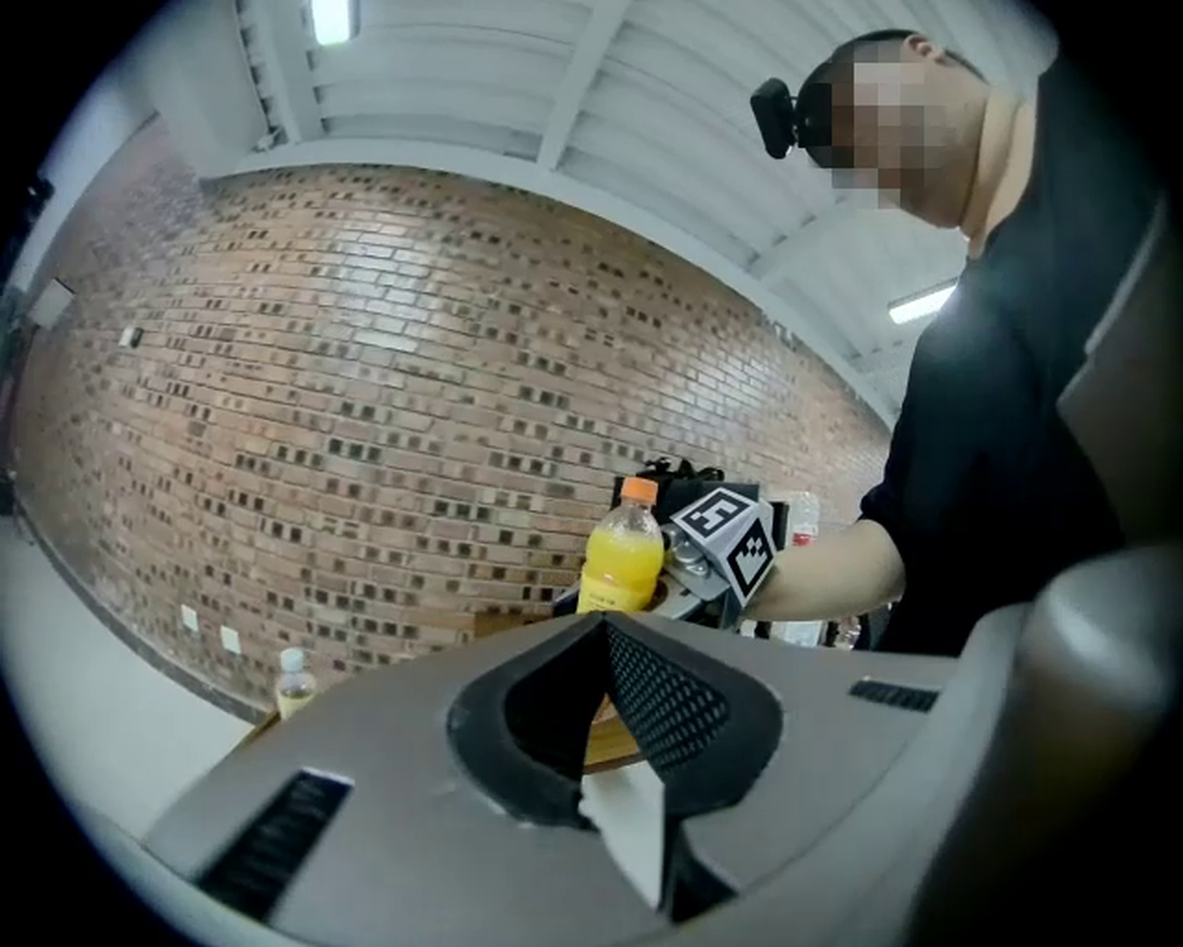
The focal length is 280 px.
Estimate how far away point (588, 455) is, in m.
1.028
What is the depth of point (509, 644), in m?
0.081
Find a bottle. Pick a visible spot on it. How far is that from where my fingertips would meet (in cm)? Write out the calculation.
Where the fingertips would meet: pixel (614, 597), depth ≈ 11.0 cm
Bottle: pixel (620, 561), depth ≈ 20.0 cm
Ahead = object depth − fingertip depth = 20.0 − 11.0 = 9.0 cm
Right of the fingertips ≈ 1.1 cm
Down from the fingertips ≈ 1.5 cm
Distance = √(ahead² + right² + down²) = √(9.0² + 1.1² + 1.5²) = 9.2 cm
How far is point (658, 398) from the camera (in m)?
1.163
